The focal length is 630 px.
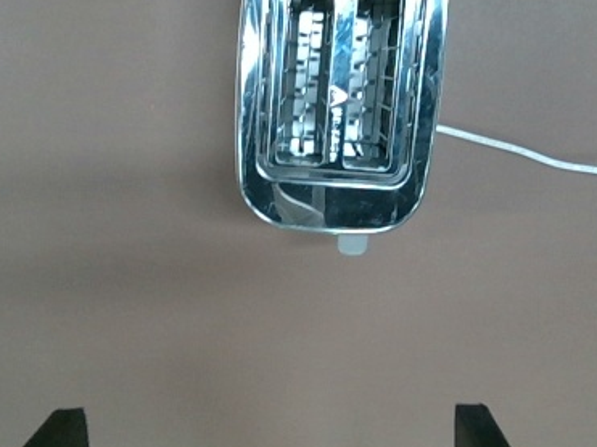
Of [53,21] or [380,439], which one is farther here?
[380,439]

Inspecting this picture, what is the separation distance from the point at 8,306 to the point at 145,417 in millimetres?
200

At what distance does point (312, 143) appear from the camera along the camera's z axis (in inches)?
19.67

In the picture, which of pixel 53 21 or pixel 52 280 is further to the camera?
pixel 52 280

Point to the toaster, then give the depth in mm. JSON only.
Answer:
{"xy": [341, 68], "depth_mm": 467}

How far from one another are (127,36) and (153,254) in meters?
0.23

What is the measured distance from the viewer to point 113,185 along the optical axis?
2.206 feet

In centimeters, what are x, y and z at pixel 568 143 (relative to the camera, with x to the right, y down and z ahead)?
(29.0, -8.6, 65.5)

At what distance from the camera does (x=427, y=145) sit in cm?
48.5

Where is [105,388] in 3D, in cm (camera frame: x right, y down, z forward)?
(-22.2, 18.9, 73.2)

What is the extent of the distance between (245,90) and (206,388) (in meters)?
0.39

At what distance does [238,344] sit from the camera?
71.7 centimetres

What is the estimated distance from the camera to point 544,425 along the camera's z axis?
2.424 feet

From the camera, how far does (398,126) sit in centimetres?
48.0

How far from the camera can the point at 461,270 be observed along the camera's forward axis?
2.270 ft

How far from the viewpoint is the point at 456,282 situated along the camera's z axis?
695 mm

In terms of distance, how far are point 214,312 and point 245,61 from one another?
332 millimetres

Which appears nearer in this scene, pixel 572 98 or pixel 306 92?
pixel 306 92
